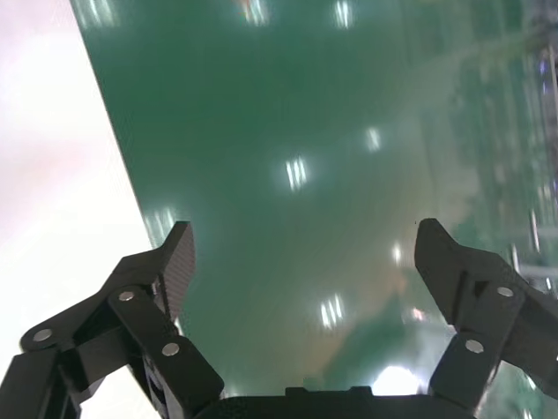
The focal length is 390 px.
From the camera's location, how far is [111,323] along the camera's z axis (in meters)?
0.101

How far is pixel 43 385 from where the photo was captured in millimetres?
78

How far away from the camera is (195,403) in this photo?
2.81 inches

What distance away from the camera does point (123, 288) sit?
10.6 centimetres

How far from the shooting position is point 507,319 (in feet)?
0.295

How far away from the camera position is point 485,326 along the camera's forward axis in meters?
0.088

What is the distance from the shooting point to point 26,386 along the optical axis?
7.7cm
